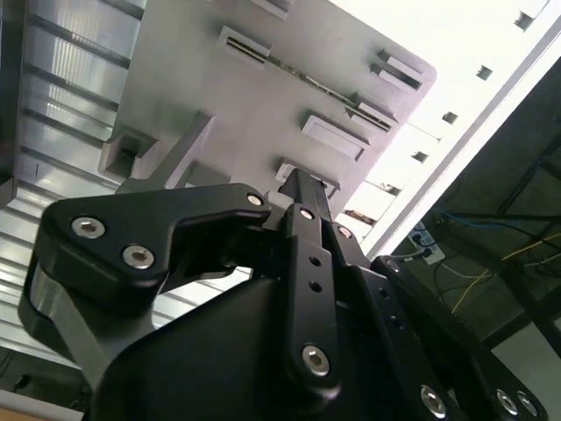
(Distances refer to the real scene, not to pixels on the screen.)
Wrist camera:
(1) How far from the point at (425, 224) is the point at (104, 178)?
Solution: 46.8 inches
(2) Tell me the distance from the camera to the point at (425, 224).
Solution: 50.6 inches
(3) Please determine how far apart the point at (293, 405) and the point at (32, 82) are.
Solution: 13.3 inches
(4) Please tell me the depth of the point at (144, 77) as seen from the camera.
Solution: 10.9 inches
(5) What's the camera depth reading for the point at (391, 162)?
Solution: 12.4 inches
